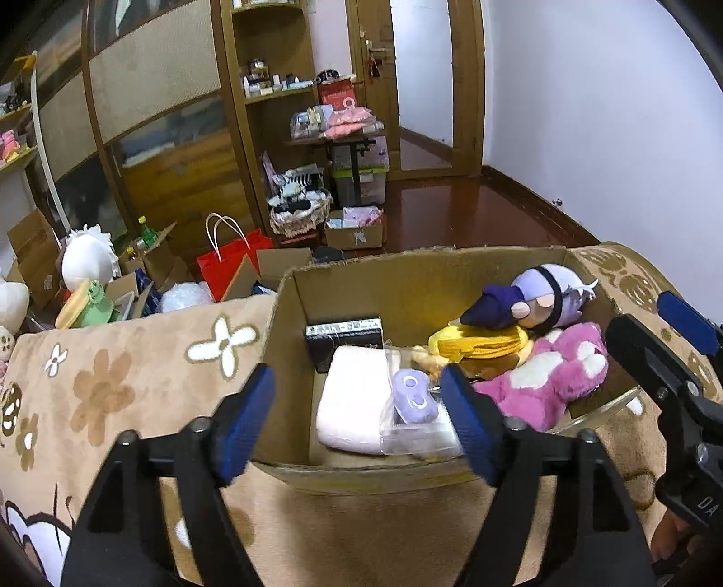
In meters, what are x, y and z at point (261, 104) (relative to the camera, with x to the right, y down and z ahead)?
(-0.445, -0.877, 1.013)

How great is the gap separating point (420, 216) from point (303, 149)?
705mm

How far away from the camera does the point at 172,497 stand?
0.515 ft

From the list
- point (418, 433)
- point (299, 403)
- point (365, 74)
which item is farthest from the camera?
point (365, 74)

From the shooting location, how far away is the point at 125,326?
0.326 m

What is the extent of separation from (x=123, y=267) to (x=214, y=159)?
23.66 inches

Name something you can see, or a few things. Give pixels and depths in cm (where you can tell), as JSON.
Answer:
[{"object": "cardboard box", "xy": [289, 325], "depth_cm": 19.4}, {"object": "white plush", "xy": [88, 262]}, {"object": "yellow plush", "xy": [479, 346], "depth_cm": 18.3}, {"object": "folded white cloth", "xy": [353, 407], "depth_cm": 17.0}, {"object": "beige flowered blanket", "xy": [127, 389], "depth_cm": 24.5}, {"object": "pink plush", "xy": [556, 379], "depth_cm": 13.5}]

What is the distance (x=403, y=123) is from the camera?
156.6 centimetres

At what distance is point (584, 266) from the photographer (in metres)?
0.173

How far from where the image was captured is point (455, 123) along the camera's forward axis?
157.0cm

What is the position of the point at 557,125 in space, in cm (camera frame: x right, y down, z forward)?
(107.1, -91.2, 100.1)

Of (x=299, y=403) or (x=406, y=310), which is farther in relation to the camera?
(x=406, y=310)

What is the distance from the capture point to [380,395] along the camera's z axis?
0.175 metres

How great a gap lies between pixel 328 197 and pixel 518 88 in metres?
1.399

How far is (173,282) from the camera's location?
92.7cm

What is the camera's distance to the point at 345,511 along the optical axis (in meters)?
0.162

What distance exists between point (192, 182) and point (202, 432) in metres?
1.334

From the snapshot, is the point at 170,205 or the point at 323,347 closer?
the point at 323,347
